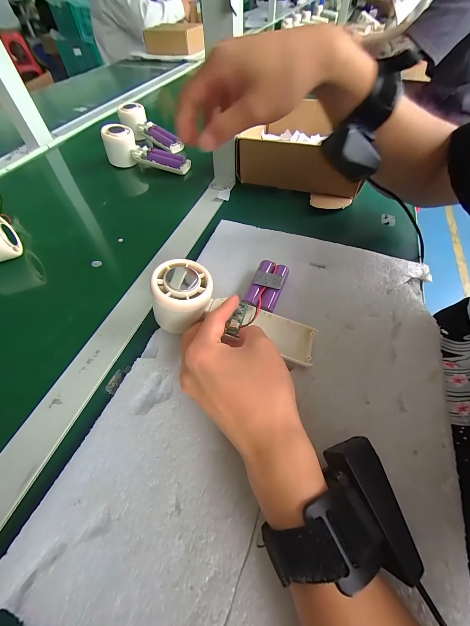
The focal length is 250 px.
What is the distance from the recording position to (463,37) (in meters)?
0.786

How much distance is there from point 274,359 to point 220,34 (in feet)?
1.389

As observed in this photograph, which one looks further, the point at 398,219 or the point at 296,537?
the point at 398,219

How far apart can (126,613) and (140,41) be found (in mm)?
1906

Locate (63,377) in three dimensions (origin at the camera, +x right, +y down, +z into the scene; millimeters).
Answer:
(-166, 63, 245)

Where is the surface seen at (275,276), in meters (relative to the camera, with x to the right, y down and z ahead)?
(0.045, -0.040, 0.281)

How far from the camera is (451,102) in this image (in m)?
0.900

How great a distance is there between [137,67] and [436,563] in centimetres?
148.2

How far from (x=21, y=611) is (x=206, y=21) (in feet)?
1.832

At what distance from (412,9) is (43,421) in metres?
2.921

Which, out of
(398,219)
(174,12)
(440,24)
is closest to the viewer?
(398,219)

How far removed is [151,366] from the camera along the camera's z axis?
9.47 inches

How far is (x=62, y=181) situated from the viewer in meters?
0.601

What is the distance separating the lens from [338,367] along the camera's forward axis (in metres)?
0.241

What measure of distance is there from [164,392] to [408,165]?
0.358 m

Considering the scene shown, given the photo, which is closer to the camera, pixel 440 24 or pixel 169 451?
pixel 169 451

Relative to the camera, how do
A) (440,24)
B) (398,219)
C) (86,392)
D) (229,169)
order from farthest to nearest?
(440,24) → (229,169) → (398,219) → (86,392)

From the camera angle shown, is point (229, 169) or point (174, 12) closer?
point (229, 169)

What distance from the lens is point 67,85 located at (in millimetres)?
1055

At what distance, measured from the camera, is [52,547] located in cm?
16.3

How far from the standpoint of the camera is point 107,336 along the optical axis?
0.272 meters

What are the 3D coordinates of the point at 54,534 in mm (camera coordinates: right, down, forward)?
(-119, 146, 166)

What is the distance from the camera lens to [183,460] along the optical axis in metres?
0.197
